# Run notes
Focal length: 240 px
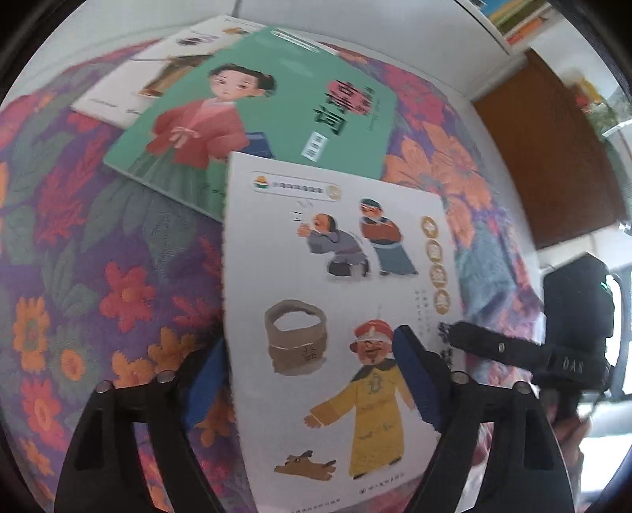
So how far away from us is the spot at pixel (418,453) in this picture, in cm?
12.5 cm.
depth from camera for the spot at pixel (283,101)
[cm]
14.8 cm.
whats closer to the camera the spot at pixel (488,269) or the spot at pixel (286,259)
The spot at pixel (286,259).
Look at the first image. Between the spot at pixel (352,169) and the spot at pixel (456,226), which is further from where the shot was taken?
The spot at pixel (456,226).
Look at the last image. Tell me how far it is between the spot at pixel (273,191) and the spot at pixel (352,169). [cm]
6.2 cm.
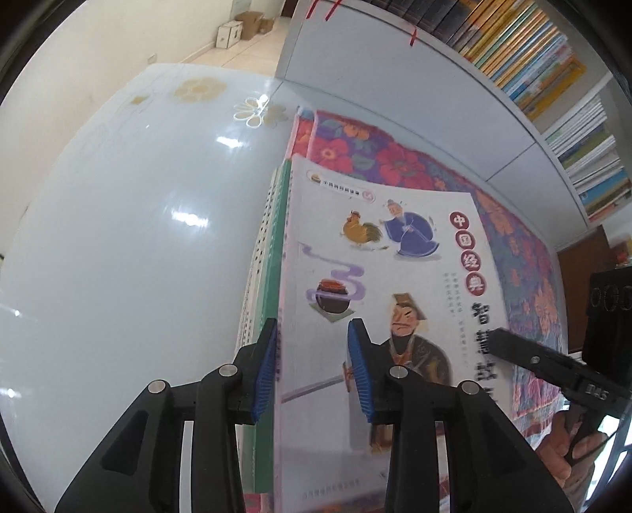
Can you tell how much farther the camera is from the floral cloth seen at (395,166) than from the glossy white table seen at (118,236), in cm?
12.5 cm.
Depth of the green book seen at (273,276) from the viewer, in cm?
13.0 cm.
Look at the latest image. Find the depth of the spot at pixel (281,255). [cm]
13.7 cm.
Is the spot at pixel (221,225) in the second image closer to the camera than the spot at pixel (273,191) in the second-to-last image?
No.
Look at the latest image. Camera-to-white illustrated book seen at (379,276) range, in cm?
15.6 cm.
